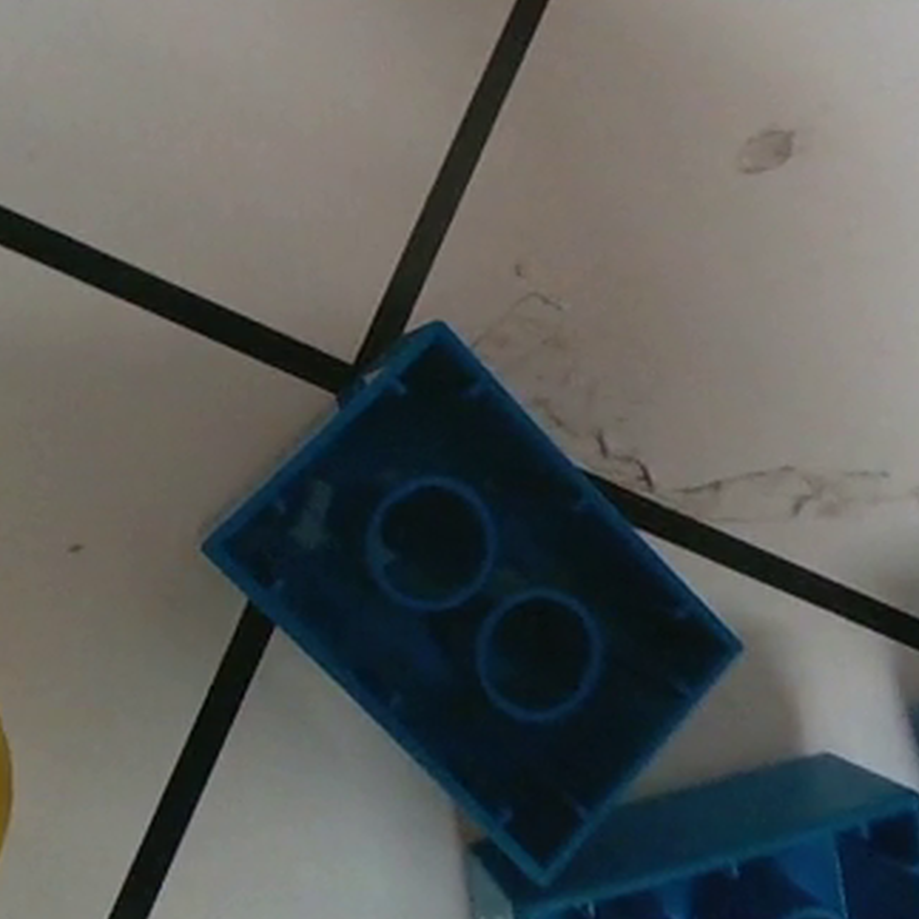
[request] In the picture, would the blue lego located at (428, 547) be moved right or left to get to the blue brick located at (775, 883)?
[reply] right
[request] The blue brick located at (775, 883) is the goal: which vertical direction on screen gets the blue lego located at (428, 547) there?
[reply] down
